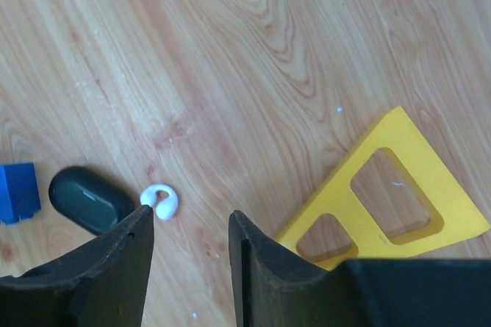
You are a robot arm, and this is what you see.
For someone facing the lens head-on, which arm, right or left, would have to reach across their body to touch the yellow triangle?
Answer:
Right.
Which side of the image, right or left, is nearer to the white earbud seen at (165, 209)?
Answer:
Left.
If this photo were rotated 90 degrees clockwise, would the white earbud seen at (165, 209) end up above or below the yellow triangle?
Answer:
Above.
